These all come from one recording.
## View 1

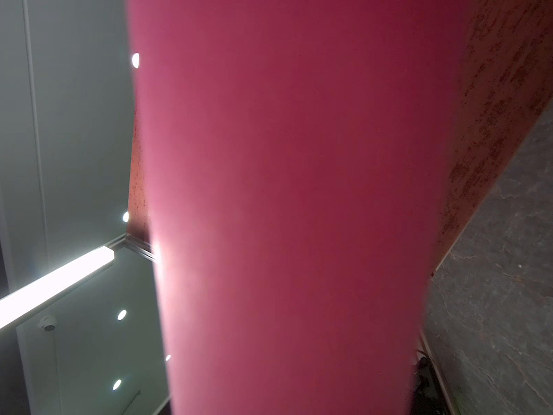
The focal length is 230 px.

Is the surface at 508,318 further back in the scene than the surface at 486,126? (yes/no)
No
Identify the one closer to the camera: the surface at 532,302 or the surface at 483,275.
The surface at 532,302
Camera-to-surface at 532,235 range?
358 mm
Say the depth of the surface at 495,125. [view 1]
503 mm
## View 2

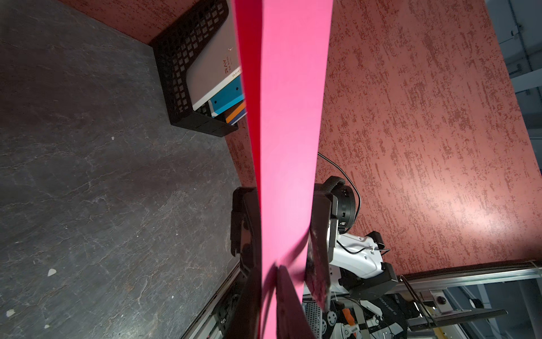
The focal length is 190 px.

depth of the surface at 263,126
61 mm
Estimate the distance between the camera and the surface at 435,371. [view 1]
443 mm
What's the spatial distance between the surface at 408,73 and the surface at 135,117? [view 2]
838 mm
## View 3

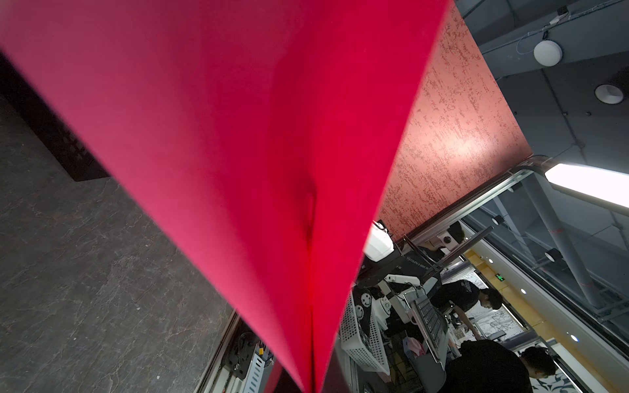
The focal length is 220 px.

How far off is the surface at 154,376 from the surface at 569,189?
950 mm
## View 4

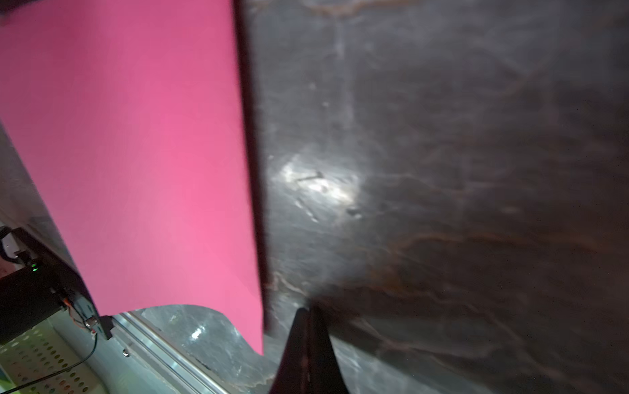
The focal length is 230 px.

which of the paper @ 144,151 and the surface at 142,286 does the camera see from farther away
The surface at 142,286
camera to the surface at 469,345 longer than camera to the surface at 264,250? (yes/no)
No
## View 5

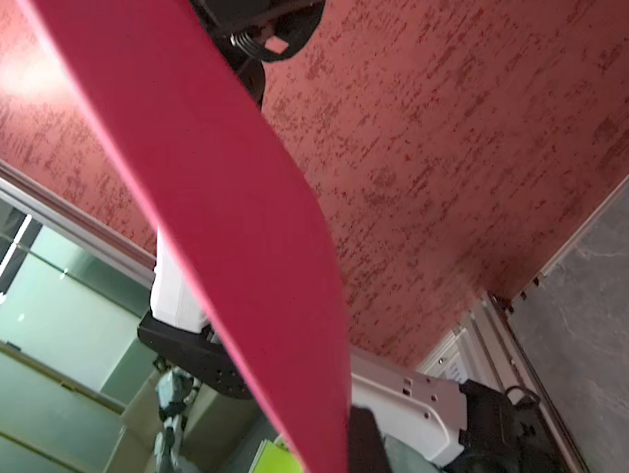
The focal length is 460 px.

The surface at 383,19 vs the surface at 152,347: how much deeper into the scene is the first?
186 mm
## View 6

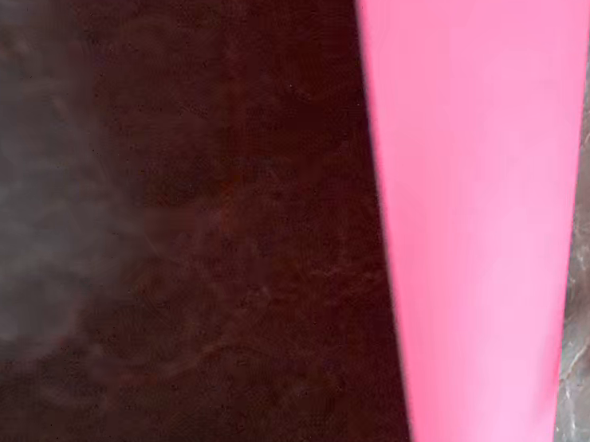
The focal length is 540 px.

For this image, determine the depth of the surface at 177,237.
73 mm
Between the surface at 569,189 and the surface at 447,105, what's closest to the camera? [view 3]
The surface at 569,189
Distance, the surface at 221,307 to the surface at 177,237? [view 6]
11 mm
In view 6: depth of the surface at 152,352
73 mm
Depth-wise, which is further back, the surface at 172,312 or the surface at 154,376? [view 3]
The surface at 172,312
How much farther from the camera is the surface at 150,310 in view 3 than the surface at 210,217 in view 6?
382 mm
